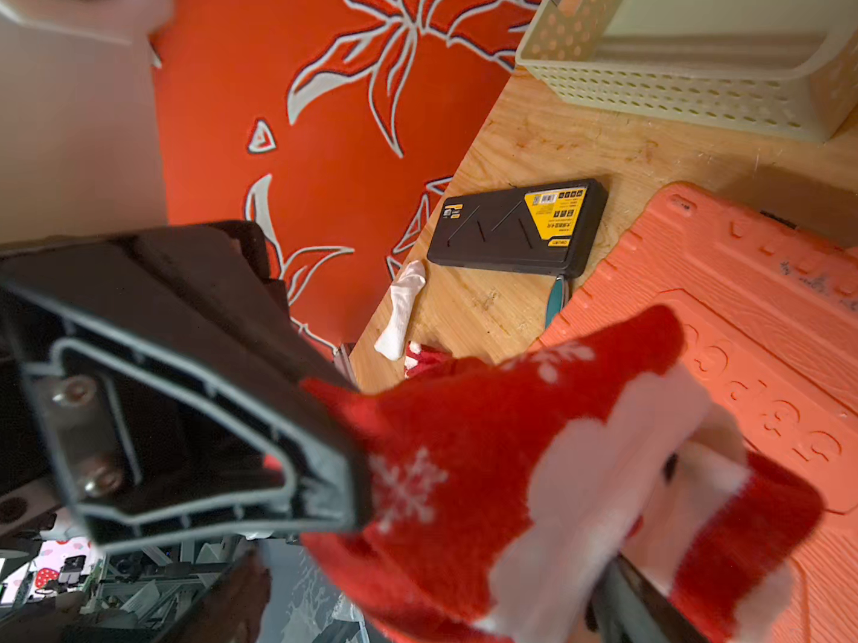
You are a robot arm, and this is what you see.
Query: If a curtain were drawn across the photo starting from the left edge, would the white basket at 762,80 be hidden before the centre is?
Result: no
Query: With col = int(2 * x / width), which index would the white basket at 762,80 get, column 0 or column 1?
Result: column 1
